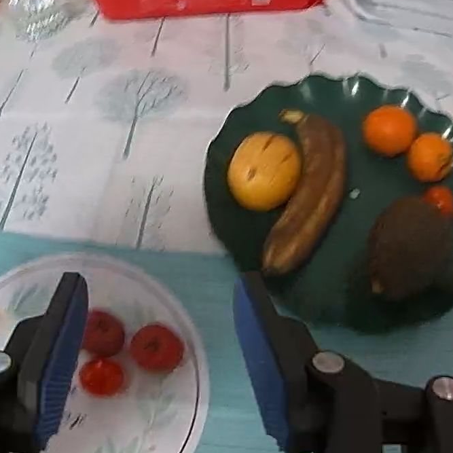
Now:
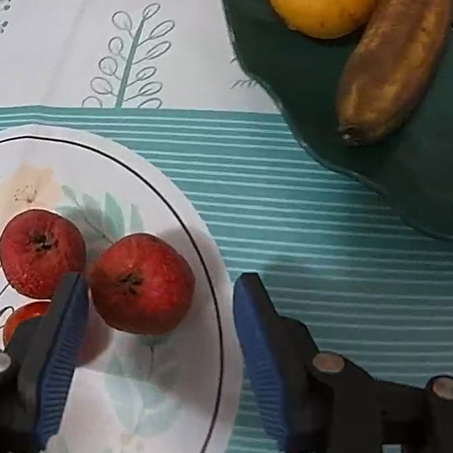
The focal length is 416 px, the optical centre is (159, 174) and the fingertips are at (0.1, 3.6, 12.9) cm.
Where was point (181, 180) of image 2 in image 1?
[179, 293]
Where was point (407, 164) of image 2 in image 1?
[303, 287]
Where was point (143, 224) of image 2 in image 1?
[156, 317]
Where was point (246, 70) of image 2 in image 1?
[214, 235]
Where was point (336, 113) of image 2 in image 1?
[261, 261]
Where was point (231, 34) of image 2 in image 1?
[207, 212]
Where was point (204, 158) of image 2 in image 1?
[192, 281]
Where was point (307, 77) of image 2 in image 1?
[250, 235]
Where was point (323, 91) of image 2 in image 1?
[257, 245]
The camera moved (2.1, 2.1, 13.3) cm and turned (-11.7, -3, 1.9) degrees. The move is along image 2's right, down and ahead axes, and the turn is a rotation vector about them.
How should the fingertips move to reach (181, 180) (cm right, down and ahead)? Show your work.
Match in image 1: (179, 293)
Lens distortion: too large to triangulate
Estimated depth ≈ 16.4 cm
Right of the camera = (x − centre x) × depth ÷ focal length = (181 − 159) × 16.4 ÷ 416 = 0.9 cm
Down from the camera = (y − centre y) × depth ÷ focal length = (180 − 174) × 16.4 ÷ 416 = 0.2 cm
From the fingertips = (right, down, depth) − fingertips = (0.9, 0.2, 16.4) − (0.1, 3.6, 12.9) = (0.8, -3.4, 3.5) cm
Would closing now pinch that exact spot? no
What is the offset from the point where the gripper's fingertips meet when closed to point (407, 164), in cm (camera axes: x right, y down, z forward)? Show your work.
Match in image 1: (303, 287)
Lens distortion: too large to triangulate
Estimated depth ≈ 13.5 cm
Right of the camera ≈ 9.2 cm
Down from the camera ≈ -0.4 cm
From the fingertips = (right, down, depth) − fingertips = (9.2, -0.4, 13.5) − (0.1, 3.6, 12.9) = (9.1, -4.0, 0.6) cm
Would closing now pinch that exact spot? no
